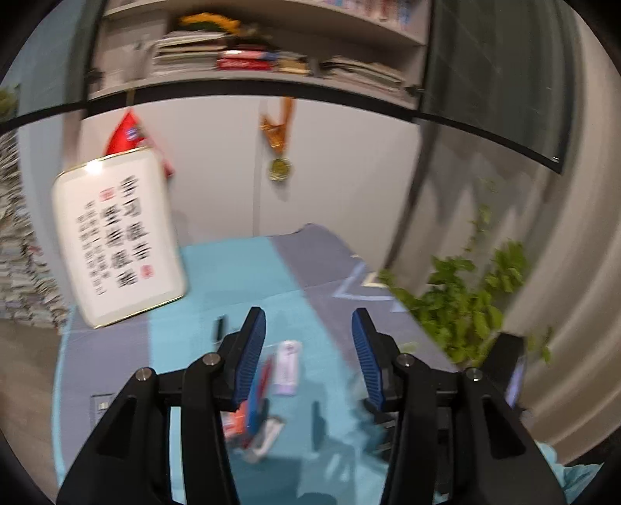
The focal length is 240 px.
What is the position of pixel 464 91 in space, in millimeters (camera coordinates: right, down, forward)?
(473, -504, 496)

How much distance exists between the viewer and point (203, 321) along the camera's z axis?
1.018 feet

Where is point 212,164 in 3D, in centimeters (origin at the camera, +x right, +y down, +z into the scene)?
(-25.6, -22.9, 54.5)

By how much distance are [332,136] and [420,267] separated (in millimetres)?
631

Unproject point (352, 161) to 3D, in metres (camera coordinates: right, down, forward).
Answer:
(0.124, -0.279, 0.677)

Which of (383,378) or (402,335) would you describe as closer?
(383,378)

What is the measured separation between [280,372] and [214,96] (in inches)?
23.39

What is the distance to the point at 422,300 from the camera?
55.3 cm

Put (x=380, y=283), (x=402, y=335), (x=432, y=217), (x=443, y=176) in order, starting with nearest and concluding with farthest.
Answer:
(x=402, y=335)
(x=380, y=283)
(x=443, y=176)
(x=432, y=217)

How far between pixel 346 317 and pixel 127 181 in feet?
1.29

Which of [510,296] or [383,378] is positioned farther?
[510,296]

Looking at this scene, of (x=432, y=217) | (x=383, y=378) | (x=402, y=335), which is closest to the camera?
(x=383, y=378)

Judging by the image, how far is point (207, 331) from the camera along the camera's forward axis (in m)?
0.30

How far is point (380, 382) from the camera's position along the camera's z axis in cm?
6.6

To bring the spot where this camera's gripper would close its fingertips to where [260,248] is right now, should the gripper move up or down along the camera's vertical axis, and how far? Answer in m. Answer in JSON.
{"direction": "up", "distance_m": 0.047}

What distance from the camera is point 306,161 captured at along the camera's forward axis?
2.075 ft

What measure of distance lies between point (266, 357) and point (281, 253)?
0.784 ft

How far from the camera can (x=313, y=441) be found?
19.7cm

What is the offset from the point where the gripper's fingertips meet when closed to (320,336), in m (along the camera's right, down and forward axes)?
(0.013, 0.082, 0.192)

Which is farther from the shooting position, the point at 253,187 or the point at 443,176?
the point at 443,176

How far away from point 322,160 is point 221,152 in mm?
284

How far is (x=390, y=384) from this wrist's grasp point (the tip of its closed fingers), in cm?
7.1

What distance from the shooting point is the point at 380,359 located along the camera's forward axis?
0.07 metres

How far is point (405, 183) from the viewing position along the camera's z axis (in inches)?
31.25

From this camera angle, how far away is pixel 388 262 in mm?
1010

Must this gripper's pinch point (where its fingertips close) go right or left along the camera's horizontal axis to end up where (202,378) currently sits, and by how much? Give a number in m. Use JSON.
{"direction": "left", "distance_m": 0.036}

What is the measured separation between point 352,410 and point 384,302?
0.21m
